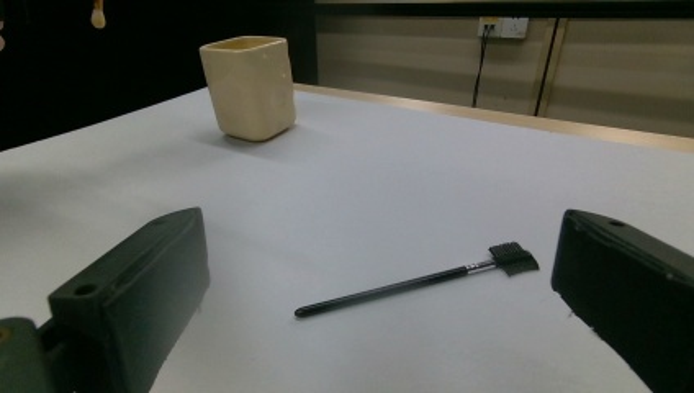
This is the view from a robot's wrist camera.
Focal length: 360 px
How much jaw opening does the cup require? 0.098 m, roughly.
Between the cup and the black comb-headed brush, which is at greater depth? The cup, by depth.
